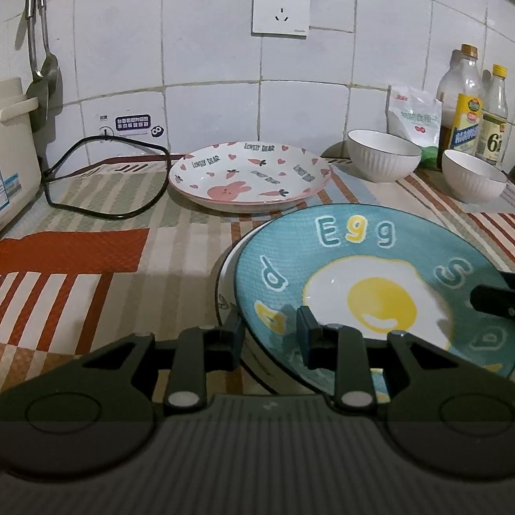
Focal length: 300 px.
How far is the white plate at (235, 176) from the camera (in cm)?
36.1
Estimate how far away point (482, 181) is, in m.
0.325
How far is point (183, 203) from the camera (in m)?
0.342
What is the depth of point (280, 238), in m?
0.219
